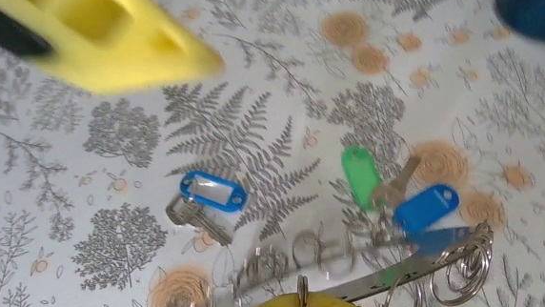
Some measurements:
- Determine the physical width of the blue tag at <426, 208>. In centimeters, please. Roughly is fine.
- 2 cm
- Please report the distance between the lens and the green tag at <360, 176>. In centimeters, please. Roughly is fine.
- 26 cm
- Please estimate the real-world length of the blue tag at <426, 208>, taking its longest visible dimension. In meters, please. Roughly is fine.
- 0.04 m
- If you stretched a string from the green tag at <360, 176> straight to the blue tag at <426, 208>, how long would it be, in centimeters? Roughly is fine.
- 5 cm
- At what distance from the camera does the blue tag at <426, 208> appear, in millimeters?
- 245 mm
